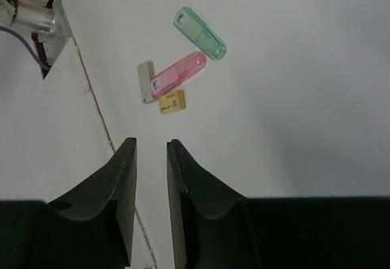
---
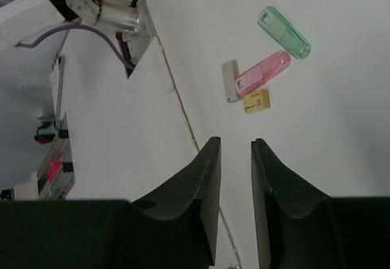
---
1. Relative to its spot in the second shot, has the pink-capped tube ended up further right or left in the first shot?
left
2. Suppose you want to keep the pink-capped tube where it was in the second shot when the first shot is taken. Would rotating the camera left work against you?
no
